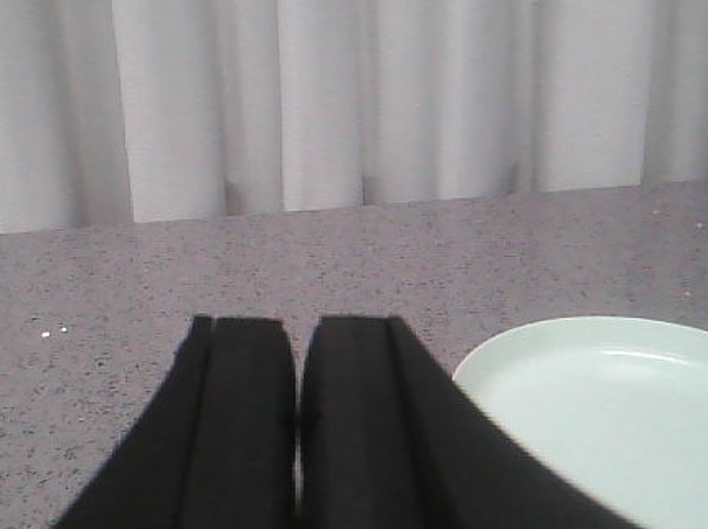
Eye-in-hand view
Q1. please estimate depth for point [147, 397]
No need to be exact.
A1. Looks like 0.45 m.

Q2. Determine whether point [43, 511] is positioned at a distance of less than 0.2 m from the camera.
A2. No.

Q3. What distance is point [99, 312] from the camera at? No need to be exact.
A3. It's roughly 0.55 m from the lens.

